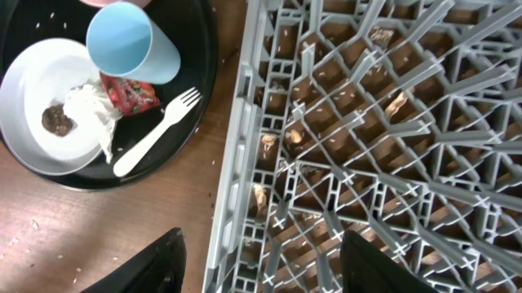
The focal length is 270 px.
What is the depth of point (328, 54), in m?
0.301
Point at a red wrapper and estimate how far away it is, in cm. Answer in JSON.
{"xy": [131, 94], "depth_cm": 34.2}
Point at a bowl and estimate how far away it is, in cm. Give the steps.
Pixel: (53, 67)
Endpoints: (46, 39), (52, 175)
Apparent span = √((52 - 46)² + (175 - 39)²) = 136 px
True span ≈ 19.0 cm
Depth = focal length · true span / apparent span = 270 · 19.0 / 136 = 37.7 cm
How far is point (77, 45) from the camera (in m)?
0.361
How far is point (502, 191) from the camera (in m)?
0.280
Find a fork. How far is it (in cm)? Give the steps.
Pixel: (185, 101)
Endpoints: (114, 173), (196, 90)
Apparent span = √((196 - 114)² + (173 - 90)²) = 117 px
True span ≈ 16.2 cm
Depth = focal length · true span / apparent span = 270 · 16.2 / 117 = 37.4 cm
